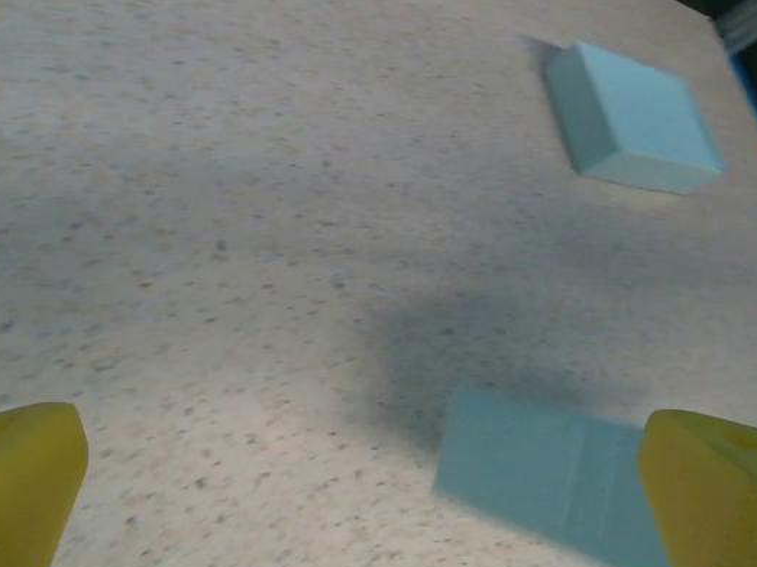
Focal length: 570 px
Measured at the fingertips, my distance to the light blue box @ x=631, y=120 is 433 mm.
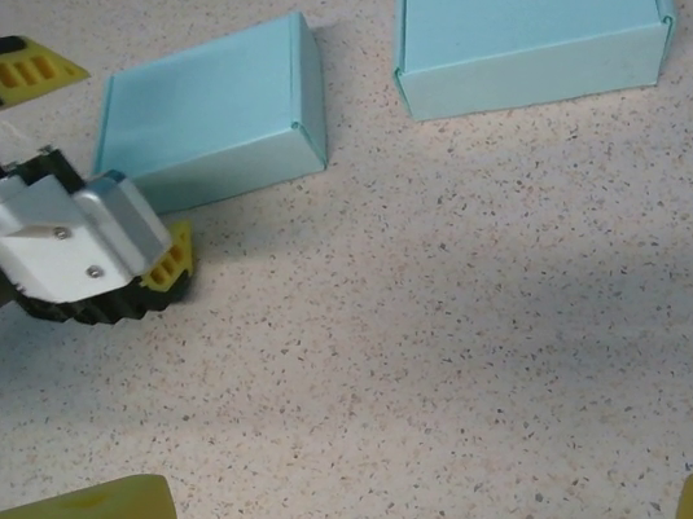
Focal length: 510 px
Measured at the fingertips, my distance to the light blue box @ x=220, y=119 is 301 mm.
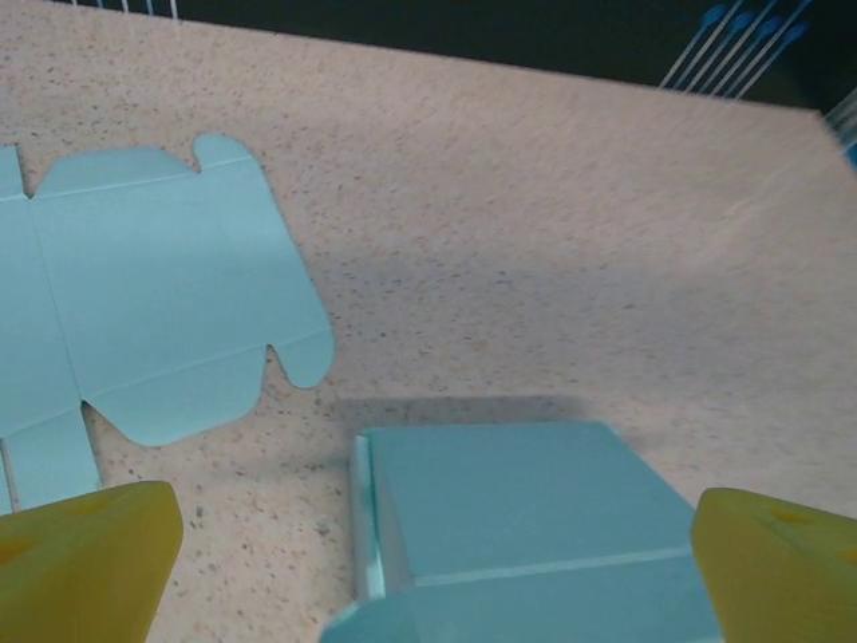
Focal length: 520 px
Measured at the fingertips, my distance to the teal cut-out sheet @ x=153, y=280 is 290 mm.
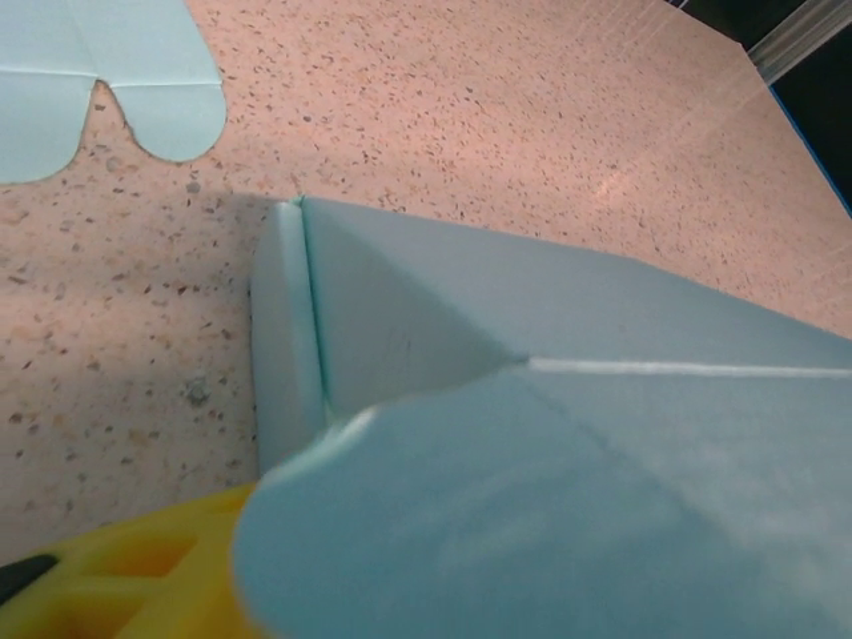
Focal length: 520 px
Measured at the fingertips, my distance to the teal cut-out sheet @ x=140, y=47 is 192 mm.
